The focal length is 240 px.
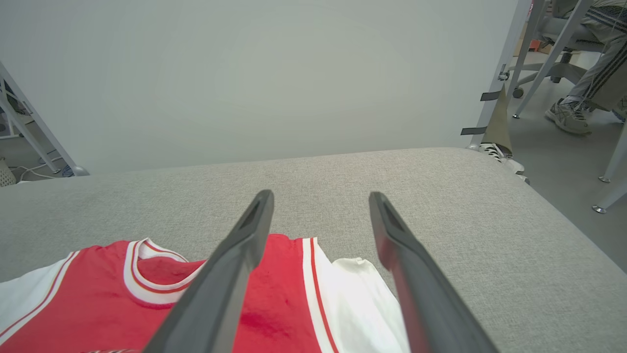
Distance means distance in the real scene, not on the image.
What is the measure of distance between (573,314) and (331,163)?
32.9 cm

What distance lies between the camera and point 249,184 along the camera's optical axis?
0.38m

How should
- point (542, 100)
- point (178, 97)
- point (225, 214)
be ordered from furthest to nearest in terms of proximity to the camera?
point (542, 100), point (178, 97), point (225, 214)

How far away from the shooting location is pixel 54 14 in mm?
470

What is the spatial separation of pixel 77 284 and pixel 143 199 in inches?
5.65

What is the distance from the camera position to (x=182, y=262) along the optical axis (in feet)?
0.81

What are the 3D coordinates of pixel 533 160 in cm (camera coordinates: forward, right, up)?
(107.3, 101.5, 6.6)

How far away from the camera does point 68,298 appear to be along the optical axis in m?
0.23

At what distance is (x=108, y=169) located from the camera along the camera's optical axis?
0.73 meters

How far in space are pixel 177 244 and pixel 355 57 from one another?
0.49m

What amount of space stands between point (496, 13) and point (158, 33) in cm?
70.3

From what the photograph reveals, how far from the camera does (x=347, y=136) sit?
646 mm

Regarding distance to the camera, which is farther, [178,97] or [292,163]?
[178,97]

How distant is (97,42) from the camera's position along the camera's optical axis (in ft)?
1.66

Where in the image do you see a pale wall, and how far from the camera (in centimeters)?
(274, 74), 55.0 centimeters

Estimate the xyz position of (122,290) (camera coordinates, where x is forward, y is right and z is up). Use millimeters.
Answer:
(232, -190, -116)

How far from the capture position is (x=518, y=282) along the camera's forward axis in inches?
8.90

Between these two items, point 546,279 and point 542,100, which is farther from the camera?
point 542,100
